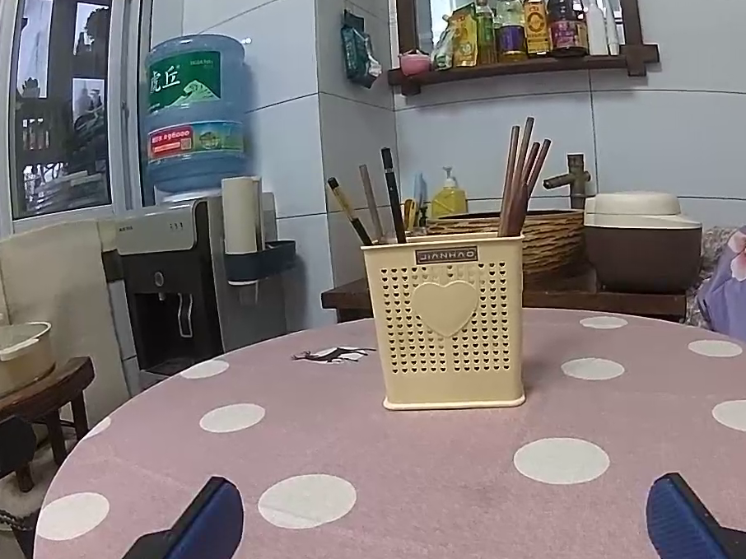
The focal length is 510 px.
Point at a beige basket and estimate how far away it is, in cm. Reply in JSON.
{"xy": [445, 296], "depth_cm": 44.0}
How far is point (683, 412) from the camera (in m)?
0.415
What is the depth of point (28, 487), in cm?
50.4
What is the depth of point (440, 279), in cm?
43.7
